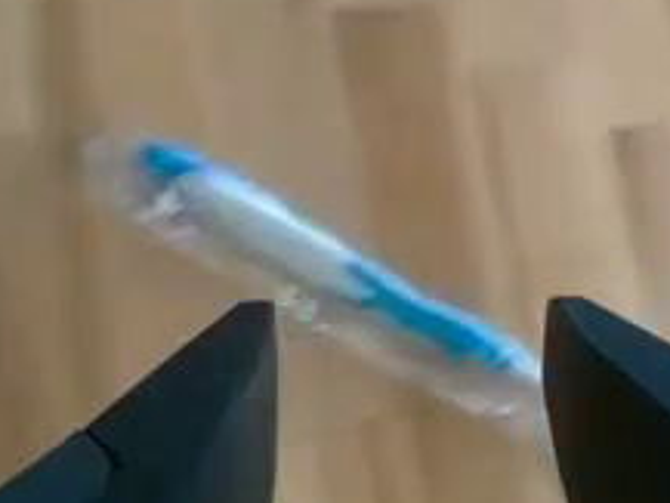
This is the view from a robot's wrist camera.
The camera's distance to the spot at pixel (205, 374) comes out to 0.085 metres.
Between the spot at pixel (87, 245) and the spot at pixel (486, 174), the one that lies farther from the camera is the spot at pixel (486, 174).
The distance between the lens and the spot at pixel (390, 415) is 0.280 metres.
